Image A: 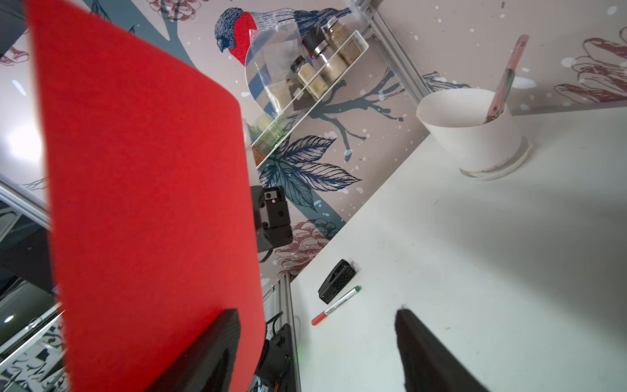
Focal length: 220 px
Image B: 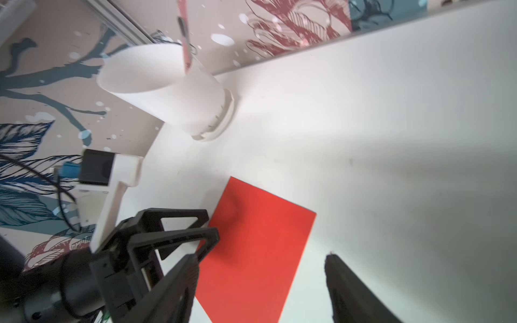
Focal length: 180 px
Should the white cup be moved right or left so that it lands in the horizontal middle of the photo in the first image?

Left.

